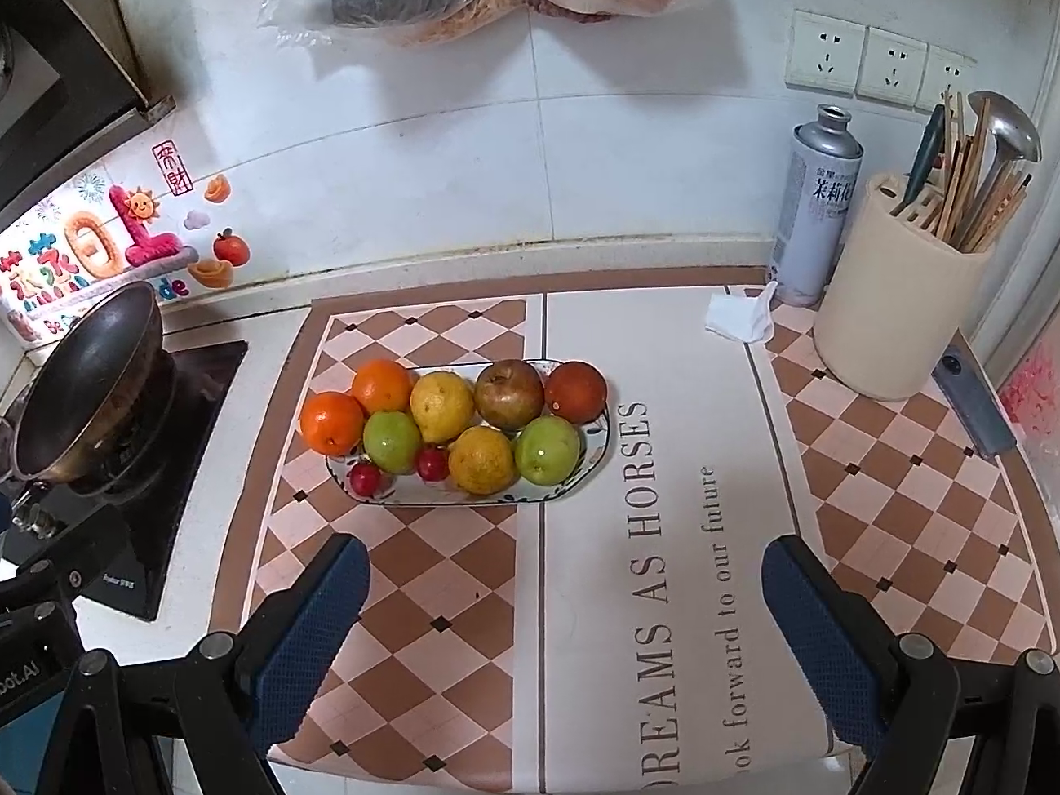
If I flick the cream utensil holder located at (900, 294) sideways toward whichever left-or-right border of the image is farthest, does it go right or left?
Left
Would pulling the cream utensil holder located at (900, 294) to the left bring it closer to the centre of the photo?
Yes
